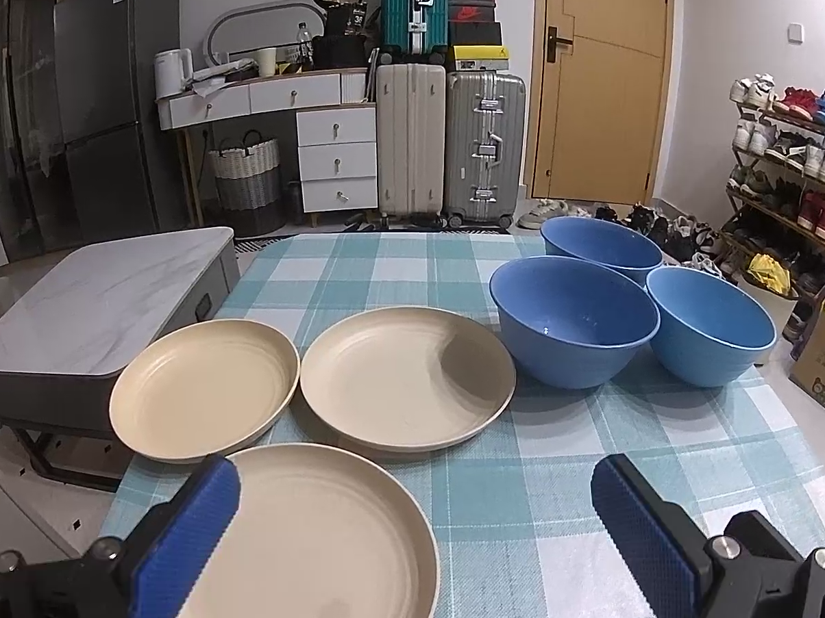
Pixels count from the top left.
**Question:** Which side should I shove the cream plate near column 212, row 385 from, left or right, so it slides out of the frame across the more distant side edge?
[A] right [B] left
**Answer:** B

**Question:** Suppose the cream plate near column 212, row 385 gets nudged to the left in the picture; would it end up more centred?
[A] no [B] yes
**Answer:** A

